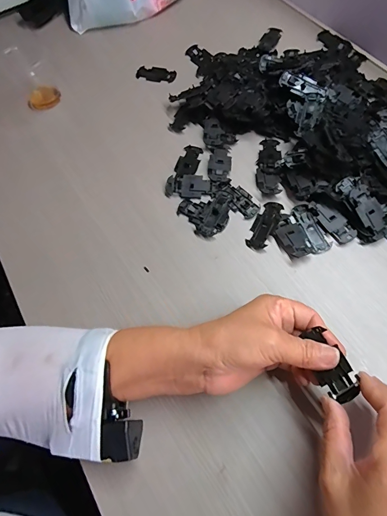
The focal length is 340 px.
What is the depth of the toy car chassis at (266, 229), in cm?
40.9
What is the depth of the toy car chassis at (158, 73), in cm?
55.7
